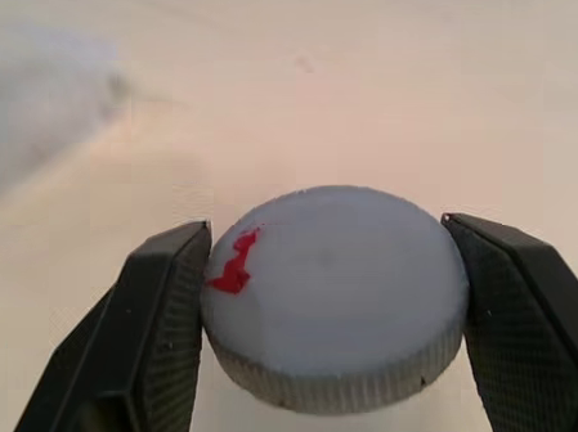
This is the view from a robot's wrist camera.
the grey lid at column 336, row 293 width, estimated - 4.4 centimeters
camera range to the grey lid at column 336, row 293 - 8.3 centimeters
